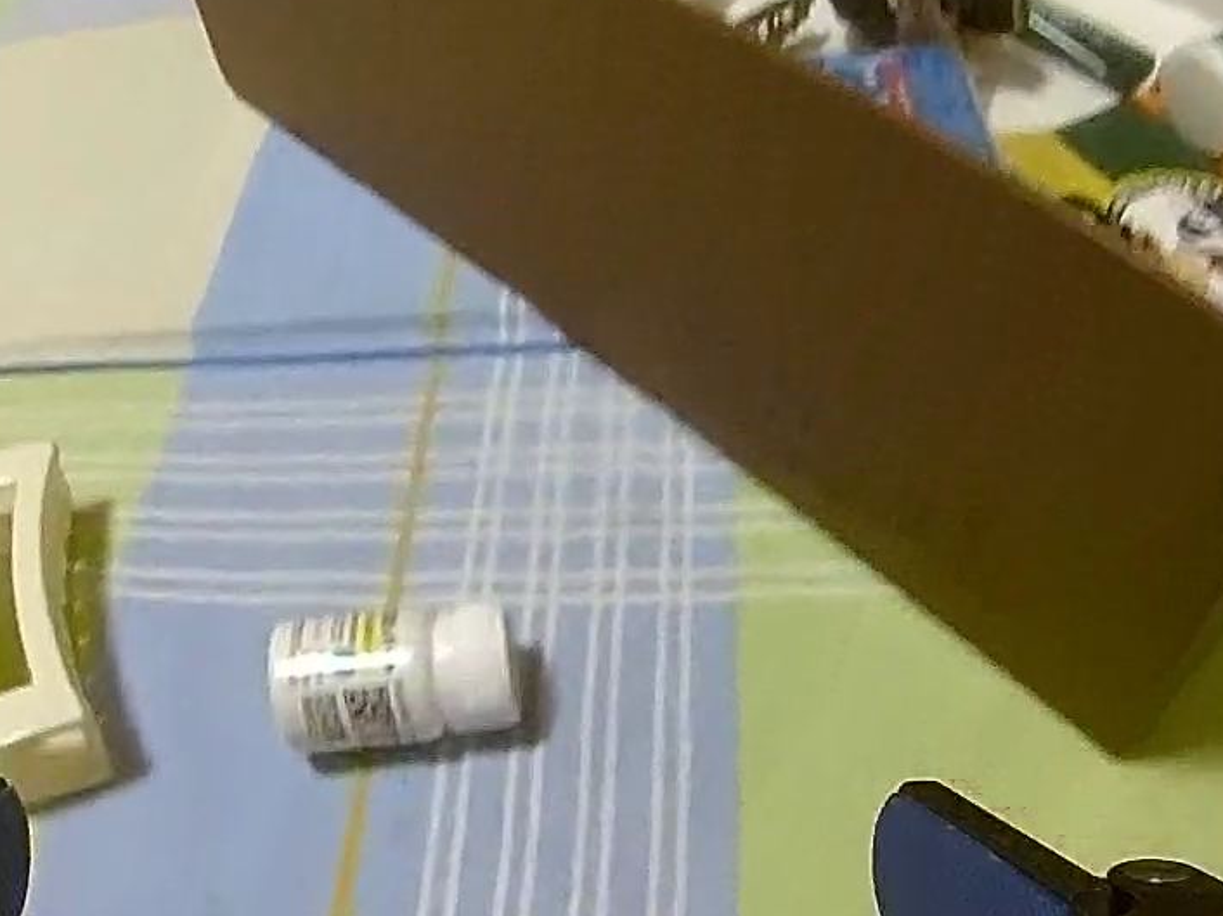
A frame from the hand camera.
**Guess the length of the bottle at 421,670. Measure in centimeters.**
4.8 cm

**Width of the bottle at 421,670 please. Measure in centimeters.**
2.7 cm

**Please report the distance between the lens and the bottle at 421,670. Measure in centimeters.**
24.9 cm

